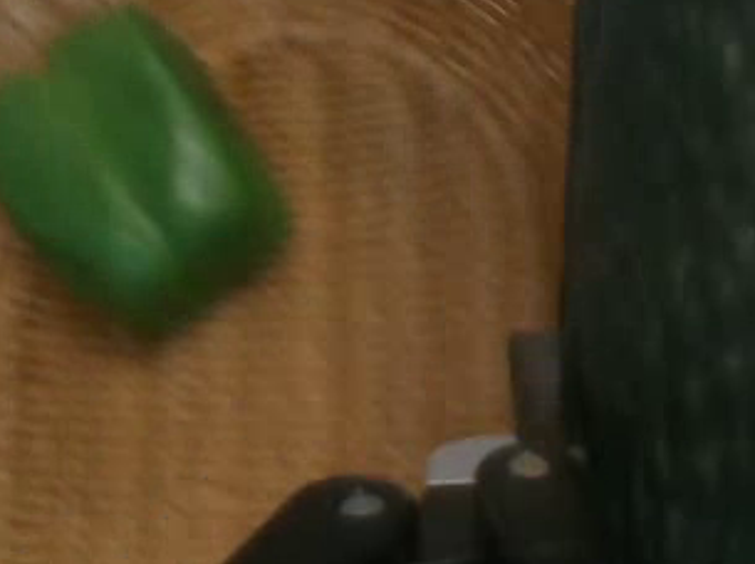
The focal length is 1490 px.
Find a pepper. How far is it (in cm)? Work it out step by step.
Pixel: (132, 201)
Edge pixels: (45, 59), (217, 301)
Size in pixels = √((217 - 45)² + (301 - 59)²) = 297 px
Real size ≈ 8.3 cm
Depth = focal length · real size / size in pixels = 1490 · 8.3 / 297 = 41.6 cm
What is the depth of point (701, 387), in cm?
15.0
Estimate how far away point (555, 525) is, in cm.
12.2
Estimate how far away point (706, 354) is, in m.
0.149
